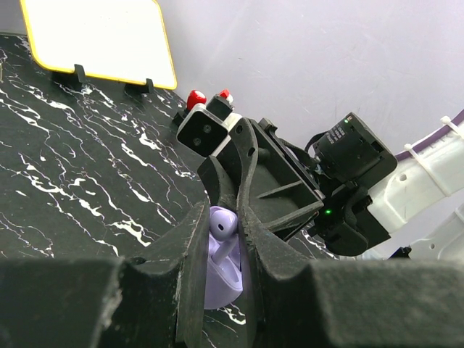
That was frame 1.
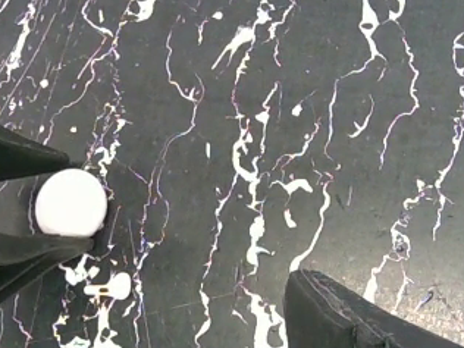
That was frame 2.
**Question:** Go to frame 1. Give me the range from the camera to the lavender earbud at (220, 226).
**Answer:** From where the picture was taken, the lavender earbud at (220, 226) is about 0.143 m away.

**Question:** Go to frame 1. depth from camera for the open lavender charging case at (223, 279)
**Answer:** By my estimate, the open lavender charging case at (223, 279) is 0.146 m from the camera.

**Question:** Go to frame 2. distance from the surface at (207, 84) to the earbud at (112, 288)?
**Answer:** Measured in 3D, the distance from the surface at (207, 84) to the earbud at (112, 288) is 0.146 m.

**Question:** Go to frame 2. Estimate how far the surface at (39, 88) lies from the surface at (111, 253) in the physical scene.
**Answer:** The distance of the surface at (111, 253) from the surface at (39, 88) is about 0.142 m.

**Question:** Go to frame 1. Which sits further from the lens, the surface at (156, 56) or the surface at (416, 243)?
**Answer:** Between the surface at (416, 243) and the surface at (156, 56), the one lying at greater depth is the surface at (156, 56).

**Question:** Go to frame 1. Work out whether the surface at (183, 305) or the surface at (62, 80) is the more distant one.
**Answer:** Ranking the surface at (183, 305) and the surface at (62, 80) by depth, the farther comes out as the surface at (62, 80).

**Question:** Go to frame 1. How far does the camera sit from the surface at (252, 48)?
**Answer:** The picture puts the surface at (252, 48) at a depth of 0.635 m.

